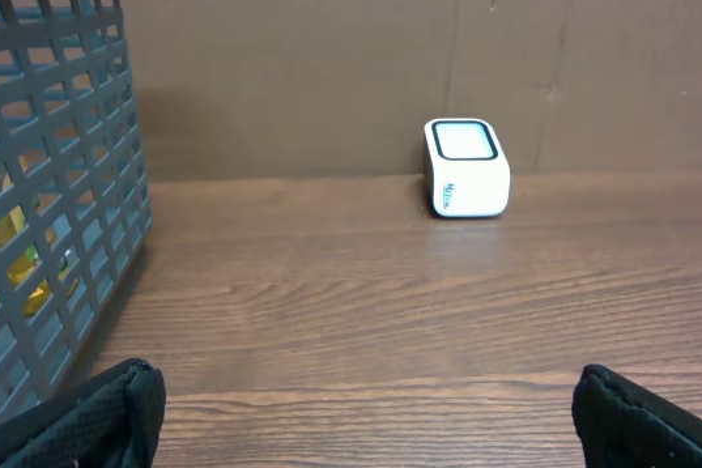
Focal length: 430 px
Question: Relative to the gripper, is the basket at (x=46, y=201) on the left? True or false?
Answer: True

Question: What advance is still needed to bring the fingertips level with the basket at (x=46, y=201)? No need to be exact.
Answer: 0.16 meters

